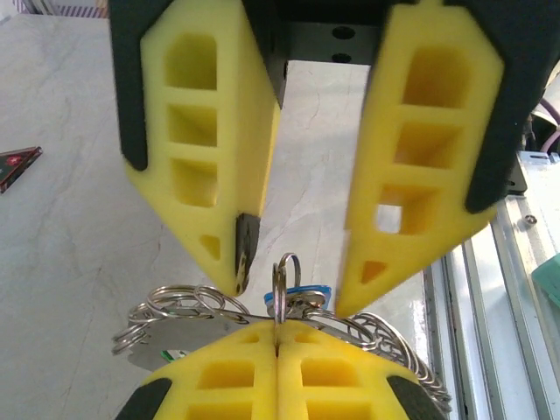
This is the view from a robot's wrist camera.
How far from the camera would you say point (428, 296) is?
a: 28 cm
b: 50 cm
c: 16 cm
a: 28 cm
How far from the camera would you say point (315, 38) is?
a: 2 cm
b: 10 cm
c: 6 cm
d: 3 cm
b: 10 cm
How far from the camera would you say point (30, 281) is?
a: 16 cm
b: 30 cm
b: 30 cm
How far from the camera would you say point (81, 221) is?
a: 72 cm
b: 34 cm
b: 34 cm
